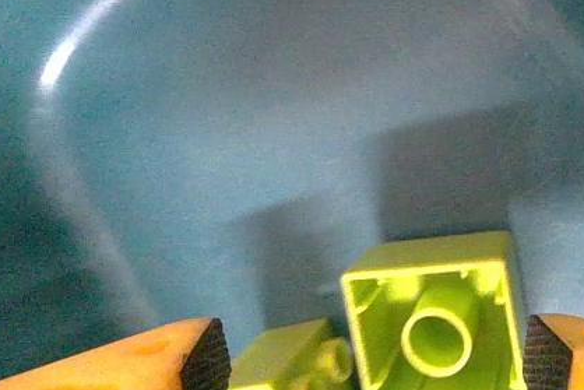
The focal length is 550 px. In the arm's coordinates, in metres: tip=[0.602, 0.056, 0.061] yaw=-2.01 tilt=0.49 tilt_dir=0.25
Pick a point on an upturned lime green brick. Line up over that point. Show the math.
Upturned lime green brick: at (436, 341)
Spot straight below the gripper: (408, 298)
Error right in the image ≈ 0.006 m
Error up in the image ≈ -0.010 m
Image right, in the arm's axes = (cos(yaw), sin(yaw)) = (cos(-2.01), sin(-2.01)) = (-0.425, -0.905)
Image up, in the arm's axes = (-sin(yaw), cos(yaw)) = (0.905, -0.425)
Move = error right * image right + error up * image up = 0.006 * (-0.425, -0.905) + (-0.010) * (0.905, -0.425) = (-0.012, -0.001) m
Goal = tip + move = (0.602, 0.056) + (-0.012, -0.001) = (0.590, 0.055) m
Distance to move = sqrt((-0.012)^2 + (-0.001)^2) = 0.012 m
Lined up to begin with (within 0.02 m)? 0.012 < 0.02, so yes
